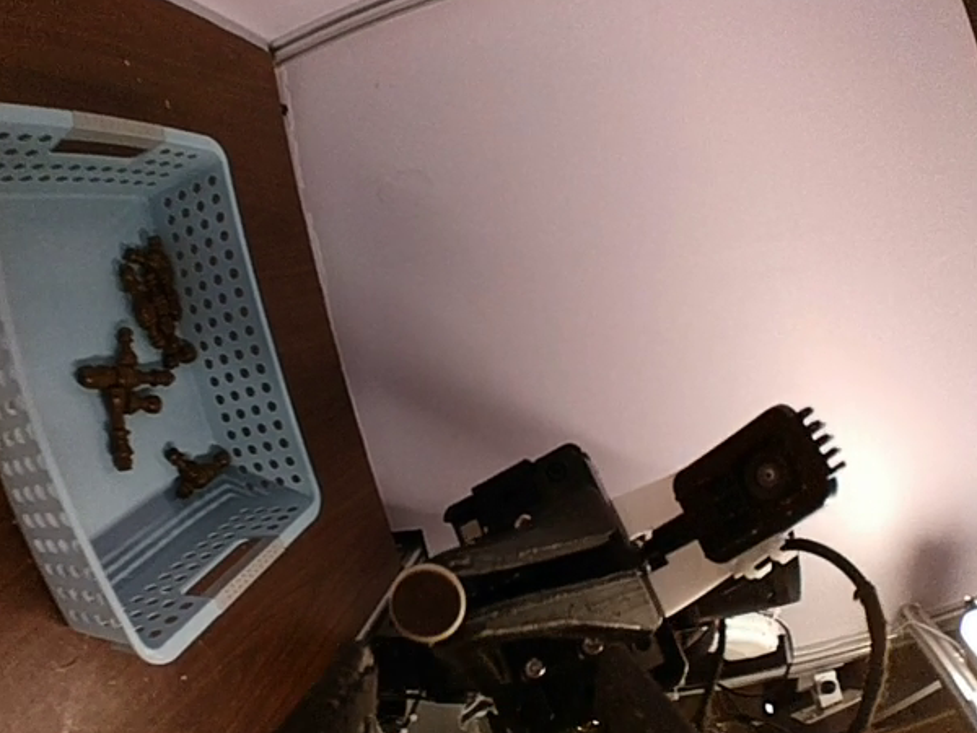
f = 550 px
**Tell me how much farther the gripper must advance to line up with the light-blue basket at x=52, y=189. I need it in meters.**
0.232 m.

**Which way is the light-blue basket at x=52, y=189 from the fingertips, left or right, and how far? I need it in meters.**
Left: 0.286 m.

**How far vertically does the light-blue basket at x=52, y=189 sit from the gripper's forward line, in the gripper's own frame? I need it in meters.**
Up: 0.093 m.

